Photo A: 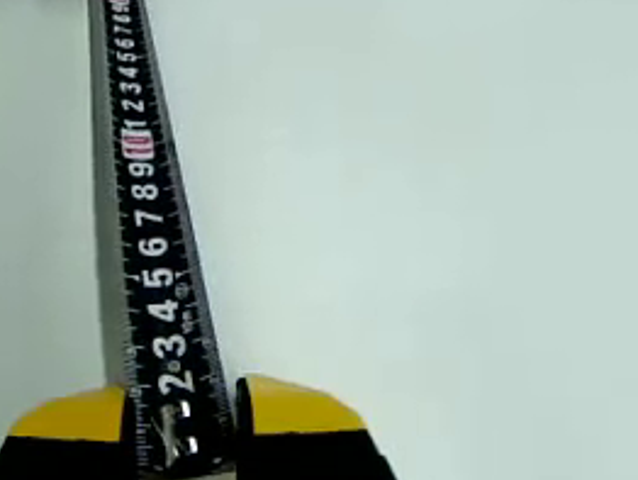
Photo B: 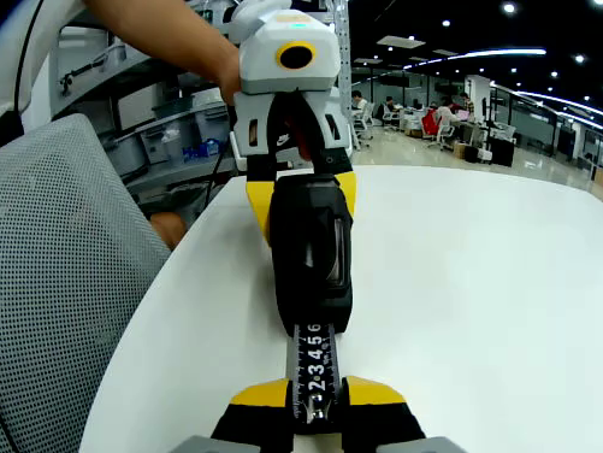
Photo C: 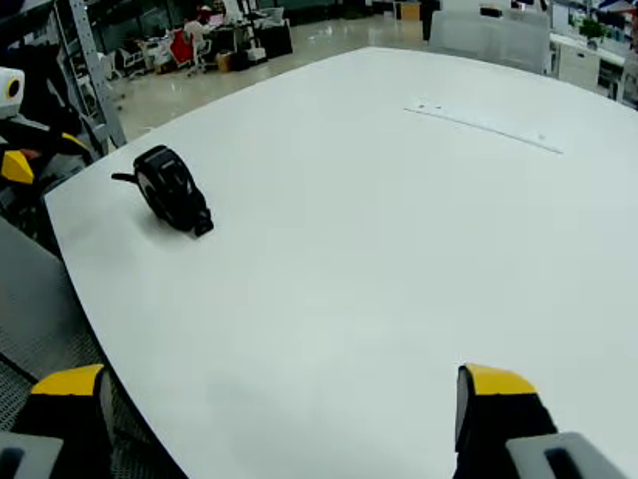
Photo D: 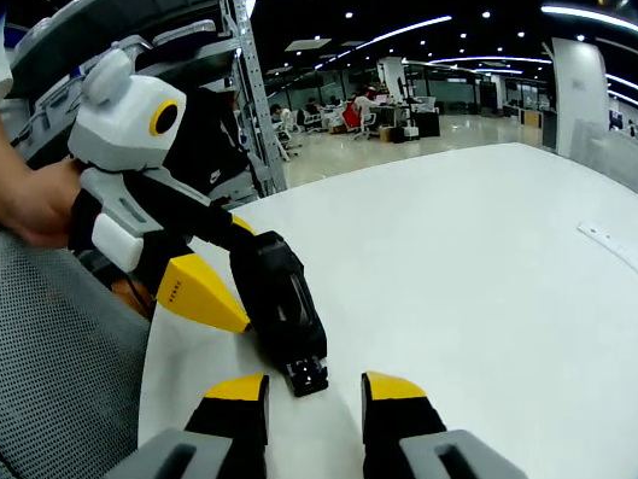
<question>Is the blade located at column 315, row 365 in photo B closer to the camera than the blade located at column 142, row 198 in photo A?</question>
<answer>yes</answer>
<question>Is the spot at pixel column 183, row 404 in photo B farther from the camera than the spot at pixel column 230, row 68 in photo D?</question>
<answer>no</answer>
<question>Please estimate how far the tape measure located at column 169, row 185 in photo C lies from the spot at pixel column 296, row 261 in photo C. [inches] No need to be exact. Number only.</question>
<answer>6</answer>
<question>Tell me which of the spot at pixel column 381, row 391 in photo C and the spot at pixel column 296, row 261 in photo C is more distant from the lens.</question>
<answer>spot at pixel column 296, row 261 in photo C</answer>
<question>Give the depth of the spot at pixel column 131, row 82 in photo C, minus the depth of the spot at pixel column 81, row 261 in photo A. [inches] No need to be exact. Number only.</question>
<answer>169</answer>
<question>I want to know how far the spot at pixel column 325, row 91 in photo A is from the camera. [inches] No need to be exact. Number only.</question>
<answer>8</answer>
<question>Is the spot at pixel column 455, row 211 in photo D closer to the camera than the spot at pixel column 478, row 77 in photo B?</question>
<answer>yes</answer>
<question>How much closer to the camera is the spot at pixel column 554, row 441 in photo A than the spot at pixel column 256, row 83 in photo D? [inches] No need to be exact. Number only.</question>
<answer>25</answer>
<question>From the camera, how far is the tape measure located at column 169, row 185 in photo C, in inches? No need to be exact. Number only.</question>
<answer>12</answer>
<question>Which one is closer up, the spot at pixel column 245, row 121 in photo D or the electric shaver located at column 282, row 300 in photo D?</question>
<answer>electric shaver located at column 282, row 300 in photo D</answer>
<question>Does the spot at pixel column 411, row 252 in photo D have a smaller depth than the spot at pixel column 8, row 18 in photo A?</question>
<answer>no</answer>
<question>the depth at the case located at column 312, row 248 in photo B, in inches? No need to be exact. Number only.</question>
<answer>5</answer>
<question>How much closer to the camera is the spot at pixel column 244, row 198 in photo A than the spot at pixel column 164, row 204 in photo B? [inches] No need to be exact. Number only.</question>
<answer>44</answer>
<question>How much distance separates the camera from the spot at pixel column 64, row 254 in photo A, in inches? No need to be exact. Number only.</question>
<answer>6</answer>
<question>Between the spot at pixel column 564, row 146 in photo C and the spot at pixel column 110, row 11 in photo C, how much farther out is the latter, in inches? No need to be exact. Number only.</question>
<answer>141</answer>
